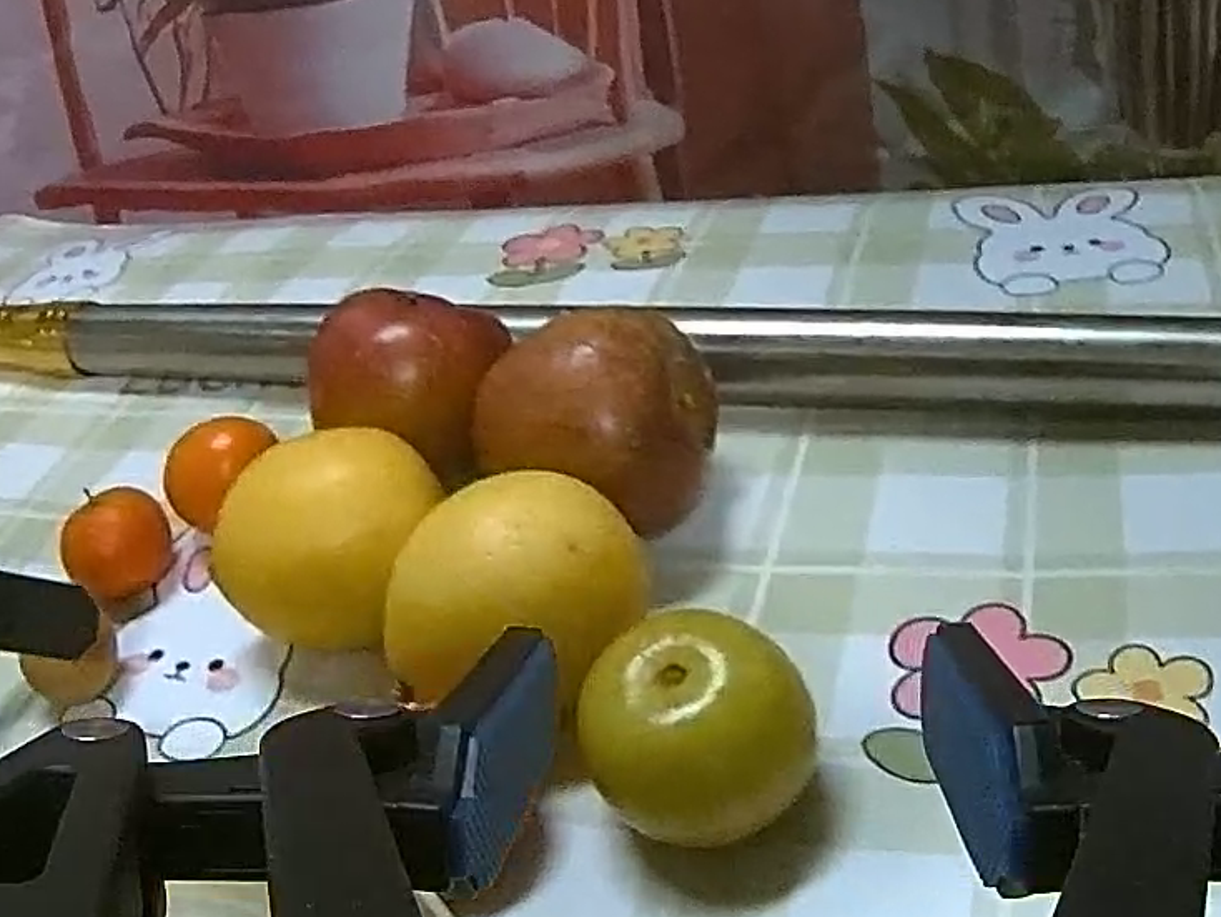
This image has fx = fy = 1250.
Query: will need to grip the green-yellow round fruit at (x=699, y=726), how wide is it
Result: The green-yellow round fruit at (x=699, y=726) has a width of 4.5 cm.
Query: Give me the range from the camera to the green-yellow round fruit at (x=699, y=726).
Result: The distance from the camera to the green-yellow round fruit at (x=699, y=726) is 22.6 cm.
